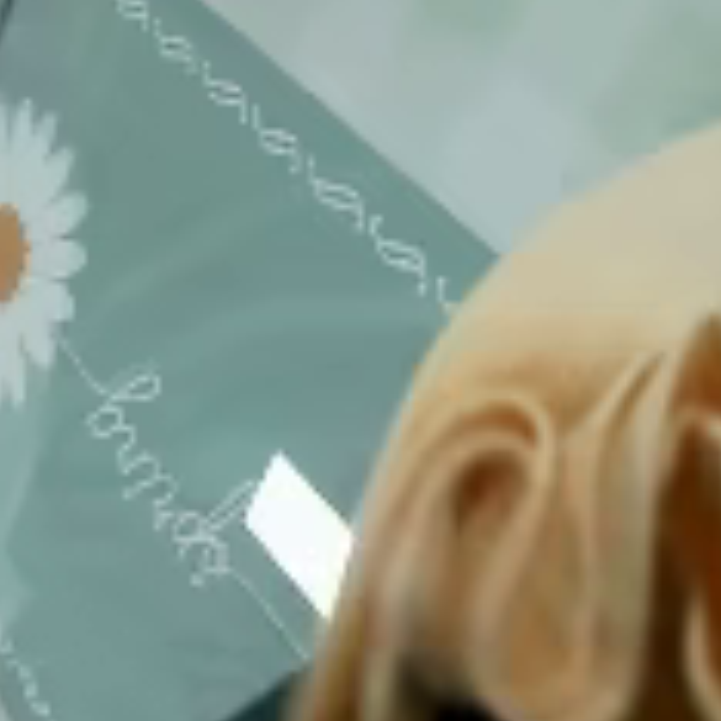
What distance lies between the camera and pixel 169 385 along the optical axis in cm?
48.6

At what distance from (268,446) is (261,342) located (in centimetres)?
3.3

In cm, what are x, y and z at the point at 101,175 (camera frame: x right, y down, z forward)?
(-9.6, -6.8, 52.7)

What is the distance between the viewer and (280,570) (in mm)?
436

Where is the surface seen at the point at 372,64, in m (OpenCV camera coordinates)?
(0.004, -0.086, 0.414)

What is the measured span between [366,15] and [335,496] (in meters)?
0.14

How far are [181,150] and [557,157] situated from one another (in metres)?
0.17

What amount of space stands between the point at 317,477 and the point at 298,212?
0.269ft

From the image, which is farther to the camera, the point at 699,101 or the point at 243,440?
the point at 243,440

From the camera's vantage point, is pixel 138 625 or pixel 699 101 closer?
pixel 699 101

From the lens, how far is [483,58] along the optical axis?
1.246 ft

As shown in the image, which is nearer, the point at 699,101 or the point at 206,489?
the point at 699,101

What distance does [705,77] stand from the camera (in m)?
0.33

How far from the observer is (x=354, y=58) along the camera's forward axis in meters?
0.42

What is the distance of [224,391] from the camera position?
0.46 metres

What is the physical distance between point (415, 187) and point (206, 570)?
0.15 m

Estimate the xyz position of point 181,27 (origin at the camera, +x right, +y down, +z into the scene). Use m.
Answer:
(-0.061, -0.114, 0.490)

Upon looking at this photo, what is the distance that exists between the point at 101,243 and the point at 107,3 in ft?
0.29

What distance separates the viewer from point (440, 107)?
39.1 cm

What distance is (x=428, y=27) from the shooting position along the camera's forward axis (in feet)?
1.30

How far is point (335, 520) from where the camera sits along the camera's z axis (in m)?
0.42
